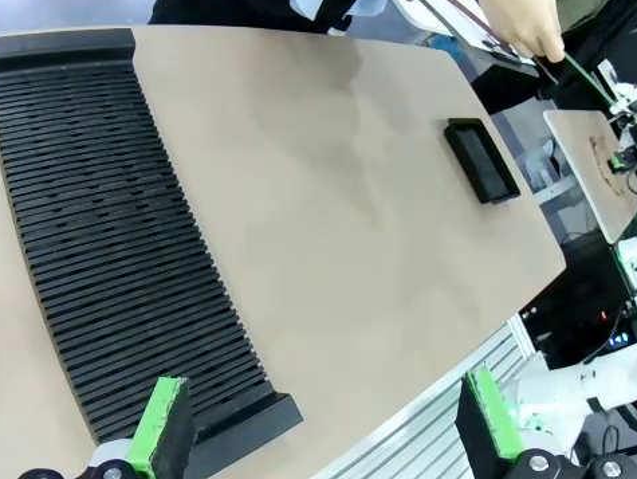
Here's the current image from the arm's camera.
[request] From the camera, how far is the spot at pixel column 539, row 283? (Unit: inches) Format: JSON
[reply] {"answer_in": 36.2}
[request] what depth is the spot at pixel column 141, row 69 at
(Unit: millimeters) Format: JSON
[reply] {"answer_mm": 560}
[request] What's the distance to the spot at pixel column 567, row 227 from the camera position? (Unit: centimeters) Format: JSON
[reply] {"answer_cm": 256.5}
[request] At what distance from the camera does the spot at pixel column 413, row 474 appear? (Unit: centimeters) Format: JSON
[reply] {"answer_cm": 72.9}
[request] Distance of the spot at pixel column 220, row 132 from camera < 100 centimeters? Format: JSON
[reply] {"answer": true}
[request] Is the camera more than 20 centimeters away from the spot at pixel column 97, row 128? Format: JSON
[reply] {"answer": true}
